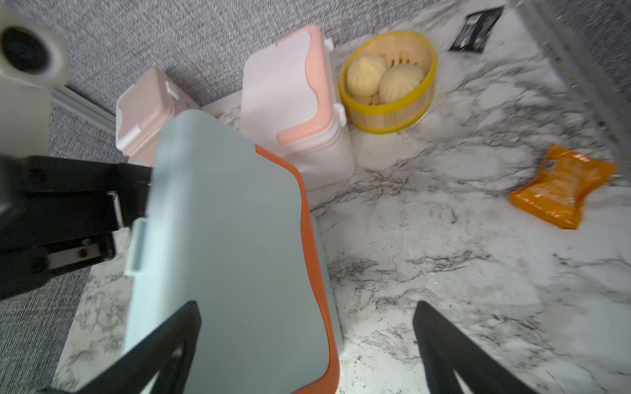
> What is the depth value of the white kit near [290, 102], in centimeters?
Around 32.6cm
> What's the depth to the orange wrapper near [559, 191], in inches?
Around 10.7in
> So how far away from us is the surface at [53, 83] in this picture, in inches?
Around 4.8in
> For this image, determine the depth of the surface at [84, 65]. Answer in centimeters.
Around 63.6cm
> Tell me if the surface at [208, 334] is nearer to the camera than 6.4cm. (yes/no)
No
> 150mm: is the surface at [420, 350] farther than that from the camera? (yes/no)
No
